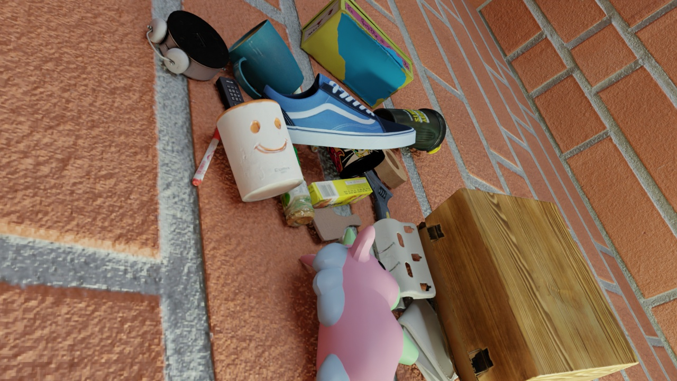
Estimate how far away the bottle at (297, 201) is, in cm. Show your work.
Opposite edges: (294, 187), (304, 225)
True size parallel to the image plane ≈ 5.3 cm
Apparent size = √((304 - 294)² + (225 - 187)²) = 39 px
Focal length ≈ 490 px
Depth = focal length × true size / apparent size = 490 × 5.3 / 39 = 66.6 cm
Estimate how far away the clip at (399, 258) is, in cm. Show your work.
Opposite edges: (389, 217), (414, 299)
True size parallel to the image plane ≈ 12.4 cm
Apparent size = √((414 - 389)² + (299 - 217)²) = 86 px
Depth = focal length × true size / apparent size = 490 × 12.4 / 86 = 70.7 cm
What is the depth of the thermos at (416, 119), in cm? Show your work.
Opposite edges: (373, 112), (446, 132)
True size parallel to the image plane ≈ 16.0 cm
Apparent size = √((446 - 373)² + (132 - 112)²) = 76 px
Depth = focal length × true size / apparent size = 490 × 16.0 / 76 = 103.2 cm
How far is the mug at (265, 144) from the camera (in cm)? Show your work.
Opposite edges: (243, 102), (275, 196)
True size parallel to the image plane ≈ 12.3 cm
Apparent size = √((275 - 243)² + (196 - 102)²) = 99 px
Depth = focal length × true size / apparent size = 490 × 12.3 / 99 = 60.9 cm
